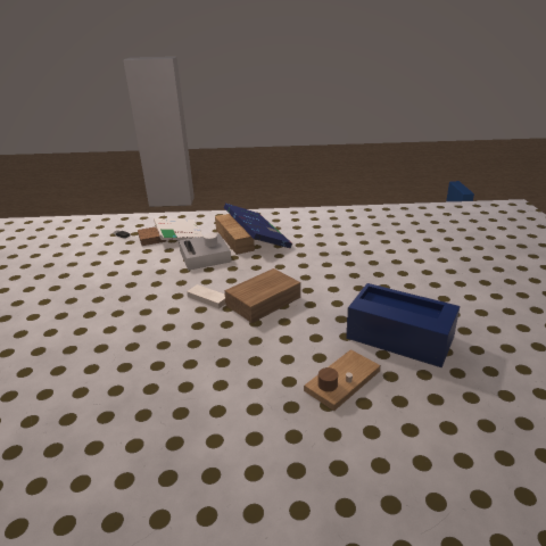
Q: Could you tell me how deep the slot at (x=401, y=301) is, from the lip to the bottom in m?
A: 0.010 m.
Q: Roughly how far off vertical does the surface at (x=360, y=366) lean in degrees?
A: 90°.
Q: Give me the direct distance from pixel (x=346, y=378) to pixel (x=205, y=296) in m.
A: 0.271 m.
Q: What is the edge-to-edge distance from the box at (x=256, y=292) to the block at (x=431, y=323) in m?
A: 0.101 m.
